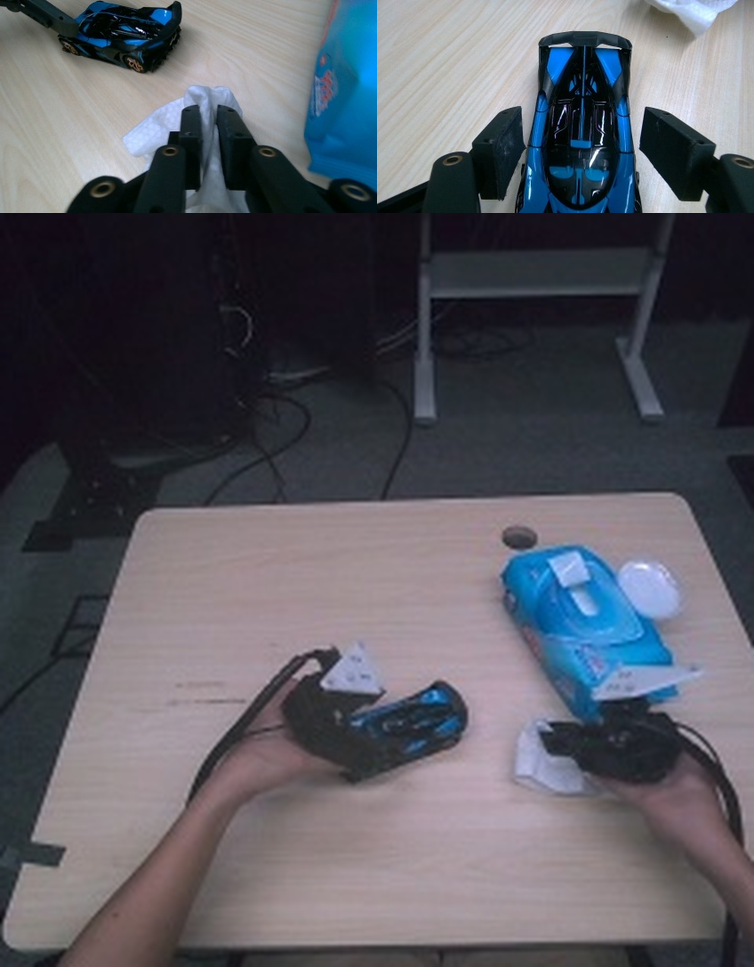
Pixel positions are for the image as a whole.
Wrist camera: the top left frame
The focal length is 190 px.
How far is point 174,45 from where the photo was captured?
0.647 feet

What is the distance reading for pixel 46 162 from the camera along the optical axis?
15.1 centimetres

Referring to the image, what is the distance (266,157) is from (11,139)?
20.9 centimetres

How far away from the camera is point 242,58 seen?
173 millimetres

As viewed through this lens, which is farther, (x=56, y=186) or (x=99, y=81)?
(x=99, y=81)

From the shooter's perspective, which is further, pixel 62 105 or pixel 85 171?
pixel 62 105

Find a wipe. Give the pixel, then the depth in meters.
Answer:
(153, 130), 0.108 meters

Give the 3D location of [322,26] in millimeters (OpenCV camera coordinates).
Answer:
(124, -75, 178)

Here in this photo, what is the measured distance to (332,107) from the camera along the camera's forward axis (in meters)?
0.096

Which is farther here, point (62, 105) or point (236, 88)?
point (62, 105)

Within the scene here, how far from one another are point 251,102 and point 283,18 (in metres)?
0.106

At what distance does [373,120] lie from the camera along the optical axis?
3.12 inches

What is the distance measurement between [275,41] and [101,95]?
16.9cm

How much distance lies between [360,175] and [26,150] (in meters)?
0.228

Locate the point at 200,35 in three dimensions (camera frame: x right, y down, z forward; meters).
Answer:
(0.013, -0.073, 0.199)

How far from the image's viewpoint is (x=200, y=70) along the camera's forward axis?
174mm

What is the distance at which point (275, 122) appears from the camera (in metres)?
0.137

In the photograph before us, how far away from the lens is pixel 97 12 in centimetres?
19.8
